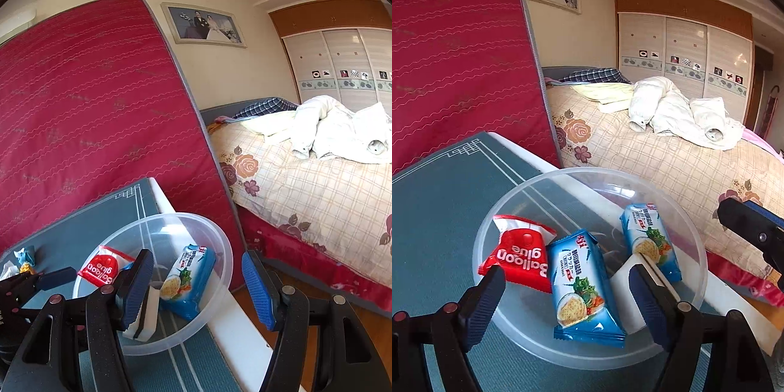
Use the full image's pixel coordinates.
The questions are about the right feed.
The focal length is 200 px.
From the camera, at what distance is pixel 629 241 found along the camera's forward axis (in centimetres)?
19.0

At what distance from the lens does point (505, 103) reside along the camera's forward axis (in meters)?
0.57

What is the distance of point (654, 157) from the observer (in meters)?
0.81

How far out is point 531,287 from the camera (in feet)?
0.47

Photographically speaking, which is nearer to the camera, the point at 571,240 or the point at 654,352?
the point at 654,352

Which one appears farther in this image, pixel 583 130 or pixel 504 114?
pixel 583 130

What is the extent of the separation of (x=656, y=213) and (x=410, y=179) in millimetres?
445

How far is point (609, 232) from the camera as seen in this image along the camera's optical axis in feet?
0.72

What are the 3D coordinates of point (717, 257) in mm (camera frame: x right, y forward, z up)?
(602, 725, -259)

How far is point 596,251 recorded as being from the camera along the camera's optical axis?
0.541 ft

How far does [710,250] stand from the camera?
0.73 metres

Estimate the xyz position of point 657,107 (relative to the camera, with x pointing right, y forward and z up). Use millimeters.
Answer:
(330, 820, 416)

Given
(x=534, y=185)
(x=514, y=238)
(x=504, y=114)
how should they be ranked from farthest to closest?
(x=504, y=114) → (x=534, y=185) → (x=514, y=238)

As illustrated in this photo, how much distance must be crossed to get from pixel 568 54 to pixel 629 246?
2338 millimetres

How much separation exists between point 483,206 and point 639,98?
2.777 feet

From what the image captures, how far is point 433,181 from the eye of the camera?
27.8cm

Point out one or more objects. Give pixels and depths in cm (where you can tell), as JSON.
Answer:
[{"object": "teal table", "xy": [424, 213], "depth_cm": 21.8}, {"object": "blue cracker packet", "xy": [583, 287], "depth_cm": 13.9}, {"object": "red mattress", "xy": [424, 86], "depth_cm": 34.8}, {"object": "clear plastic bowl", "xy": [535, 191]}, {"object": "bed", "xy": [679, 156], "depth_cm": 77.8}, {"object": "red Balloon glue packet", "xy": [519, 255], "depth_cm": 15.2}]

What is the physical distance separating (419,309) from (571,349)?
0.16m
